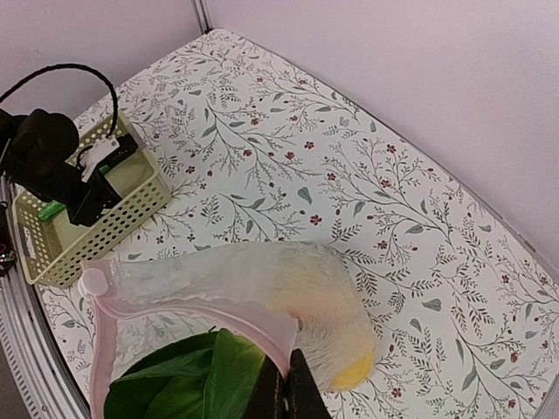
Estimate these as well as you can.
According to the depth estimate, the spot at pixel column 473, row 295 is 369 mm from the camera.
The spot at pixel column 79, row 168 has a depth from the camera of 354 mm.
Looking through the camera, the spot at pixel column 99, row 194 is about 364 mm away.
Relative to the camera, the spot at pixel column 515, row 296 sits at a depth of 357 mm.
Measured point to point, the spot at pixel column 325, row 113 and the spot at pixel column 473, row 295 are 410 mm apart.
